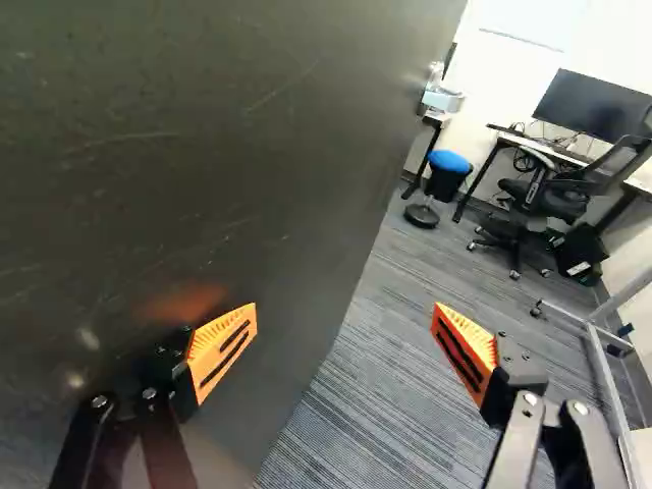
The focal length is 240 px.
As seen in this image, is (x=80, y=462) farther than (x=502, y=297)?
No

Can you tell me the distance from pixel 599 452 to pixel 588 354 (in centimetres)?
193.1

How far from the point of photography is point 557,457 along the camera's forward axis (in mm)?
97

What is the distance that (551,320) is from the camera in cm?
151.4

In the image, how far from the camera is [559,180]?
56.81 inches

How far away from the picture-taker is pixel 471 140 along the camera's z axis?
240.2cm

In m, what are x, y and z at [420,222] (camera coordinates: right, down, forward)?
(0.725, -0.280, 2.054)

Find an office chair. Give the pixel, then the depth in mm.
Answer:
(540, 195), 1542 mm

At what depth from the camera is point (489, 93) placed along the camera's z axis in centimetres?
216.2

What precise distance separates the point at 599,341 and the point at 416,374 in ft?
3.65

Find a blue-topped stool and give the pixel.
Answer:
(448,164)

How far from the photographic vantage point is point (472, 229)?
7.485 ft

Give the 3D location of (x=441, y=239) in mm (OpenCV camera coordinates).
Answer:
(890, -130, 2015)

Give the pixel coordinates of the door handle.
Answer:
[440,97]

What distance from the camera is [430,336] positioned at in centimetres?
123.2

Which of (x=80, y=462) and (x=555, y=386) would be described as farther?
(x=555, y=386)

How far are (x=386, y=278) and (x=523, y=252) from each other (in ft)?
4.94

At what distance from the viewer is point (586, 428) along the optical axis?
3.47 inches

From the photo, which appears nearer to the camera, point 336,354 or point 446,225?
point 336,354

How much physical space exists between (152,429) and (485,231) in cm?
263.8
